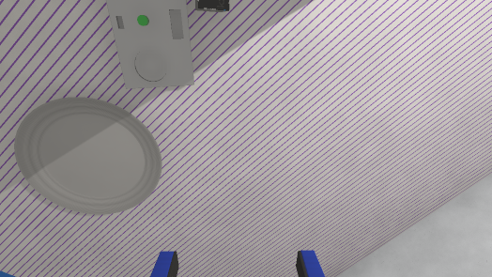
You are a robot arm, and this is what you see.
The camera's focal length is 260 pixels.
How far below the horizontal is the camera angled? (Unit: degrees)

63

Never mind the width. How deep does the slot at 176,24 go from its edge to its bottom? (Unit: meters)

0.007

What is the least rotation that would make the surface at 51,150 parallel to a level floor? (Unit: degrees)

0

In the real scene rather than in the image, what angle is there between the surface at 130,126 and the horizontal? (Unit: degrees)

20

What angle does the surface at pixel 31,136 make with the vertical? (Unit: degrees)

68

